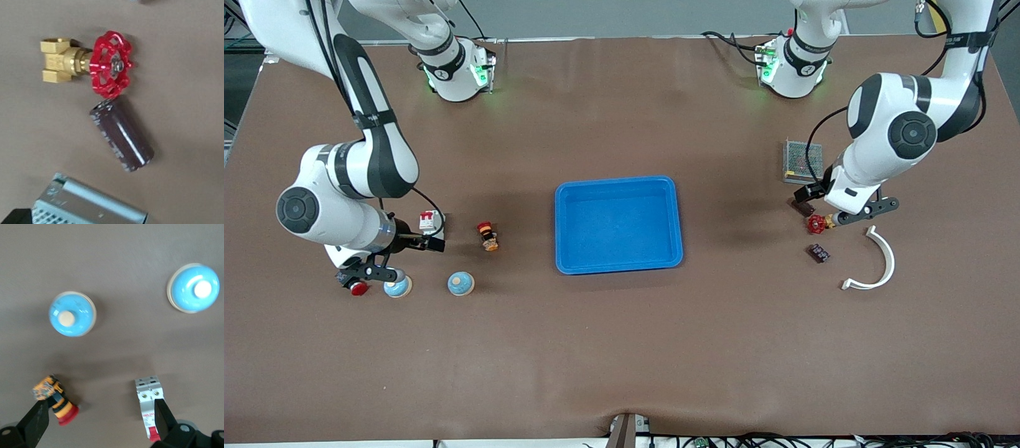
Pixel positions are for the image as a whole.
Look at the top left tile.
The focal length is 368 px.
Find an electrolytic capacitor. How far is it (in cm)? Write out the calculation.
Location: (122, 135)
Opposite edges: (108, 141), (139, 125)
Span in pixels = sqrt((139 - 108)^2 + (141 - 125)^2) = 35 px
Actual span: about 3.1 cm
Distance = focal length * actual span / span in pixels = 368 * 3.1 / 35 = 32.6 cm
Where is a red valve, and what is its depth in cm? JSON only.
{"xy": [102, 62], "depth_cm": 27.1}
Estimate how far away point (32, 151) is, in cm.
34.9
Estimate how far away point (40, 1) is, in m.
0.307
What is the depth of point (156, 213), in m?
0.352
